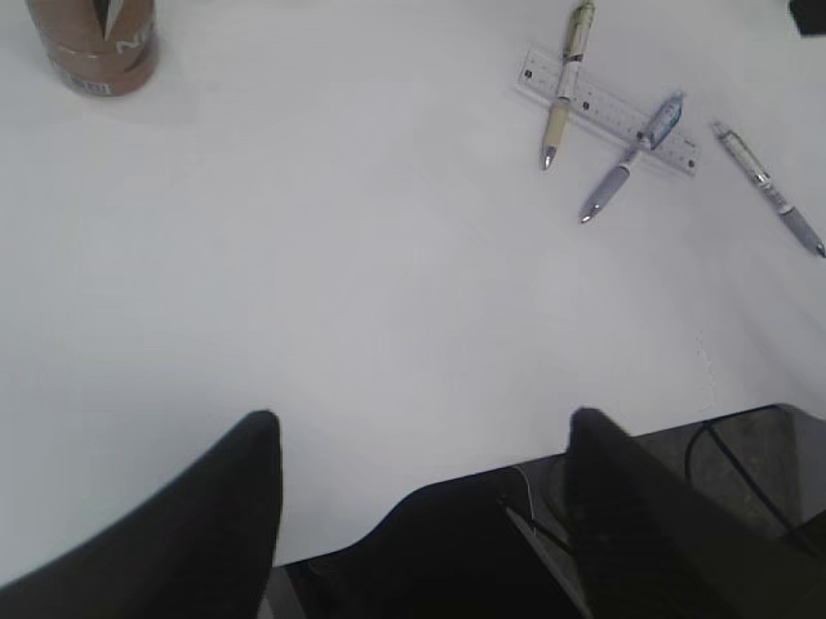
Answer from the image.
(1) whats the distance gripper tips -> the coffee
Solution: Approximately 280 mm.
